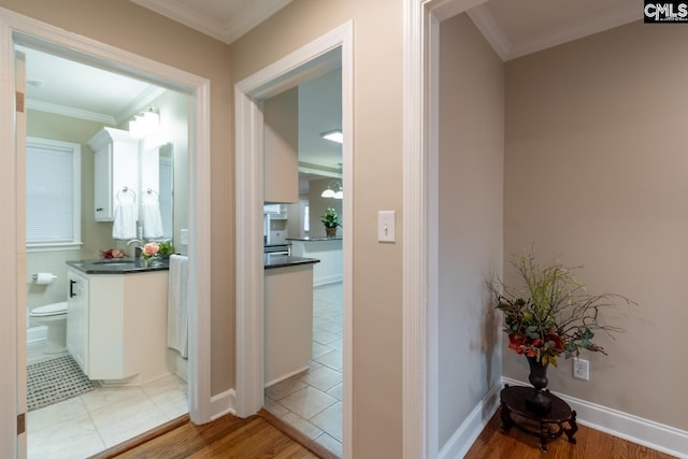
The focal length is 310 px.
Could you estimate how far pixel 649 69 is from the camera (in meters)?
1.72

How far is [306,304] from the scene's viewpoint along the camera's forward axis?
261 cm

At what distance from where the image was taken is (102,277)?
7.55ft

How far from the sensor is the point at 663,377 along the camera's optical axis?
1.70 metres

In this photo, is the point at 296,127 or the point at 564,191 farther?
the point at 296,127

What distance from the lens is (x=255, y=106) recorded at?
6.42 feet

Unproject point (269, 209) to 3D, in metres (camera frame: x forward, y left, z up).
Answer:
(8.54, 2.08, 0.57)

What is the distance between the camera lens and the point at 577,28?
6.16 ft

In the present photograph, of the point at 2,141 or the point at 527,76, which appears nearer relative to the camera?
the point at 2,141

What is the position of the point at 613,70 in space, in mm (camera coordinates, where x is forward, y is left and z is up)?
(1818, -1599, 945)

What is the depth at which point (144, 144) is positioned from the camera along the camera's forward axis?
312cm

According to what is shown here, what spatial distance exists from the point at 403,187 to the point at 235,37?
5.28 ft

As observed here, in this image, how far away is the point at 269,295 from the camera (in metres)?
2.31

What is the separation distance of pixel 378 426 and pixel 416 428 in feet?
0.63

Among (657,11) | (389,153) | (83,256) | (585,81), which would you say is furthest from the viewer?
(83,256)

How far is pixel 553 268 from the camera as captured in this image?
2023mm

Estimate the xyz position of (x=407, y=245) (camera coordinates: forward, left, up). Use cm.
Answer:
(119, -25, -6)

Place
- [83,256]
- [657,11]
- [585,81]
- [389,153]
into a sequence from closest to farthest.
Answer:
1. [389,153]
2. [657,11]
3. [585,81]
4. [83,256]

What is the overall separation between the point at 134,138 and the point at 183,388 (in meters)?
2.47

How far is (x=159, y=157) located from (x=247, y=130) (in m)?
1.58

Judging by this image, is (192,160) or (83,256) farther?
(83,256)

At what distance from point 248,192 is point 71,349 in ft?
8.04

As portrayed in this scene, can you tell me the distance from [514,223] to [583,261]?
0.46 metres
